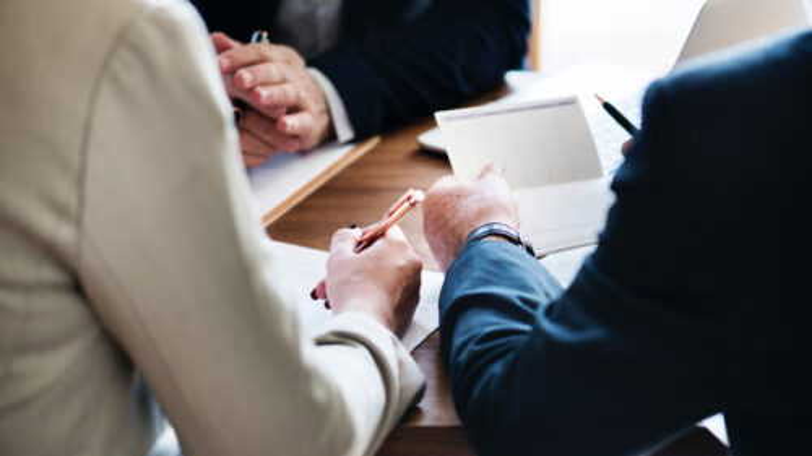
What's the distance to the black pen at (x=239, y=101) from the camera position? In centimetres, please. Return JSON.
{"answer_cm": 146.2}

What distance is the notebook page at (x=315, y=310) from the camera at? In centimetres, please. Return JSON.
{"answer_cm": 109.9}

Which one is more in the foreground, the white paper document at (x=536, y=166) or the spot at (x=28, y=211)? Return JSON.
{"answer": "spot at (x=28, y=211)"}

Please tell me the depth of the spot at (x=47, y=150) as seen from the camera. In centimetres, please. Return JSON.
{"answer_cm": 77.6}

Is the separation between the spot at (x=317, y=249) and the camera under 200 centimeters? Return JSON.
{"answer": true}

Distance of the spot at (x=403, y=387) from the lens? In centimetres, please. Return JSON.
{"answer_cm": 97.1}

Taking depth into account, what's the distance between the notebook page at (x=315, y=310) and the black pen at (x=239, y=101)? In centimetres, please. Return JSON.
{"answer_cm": 47.4}

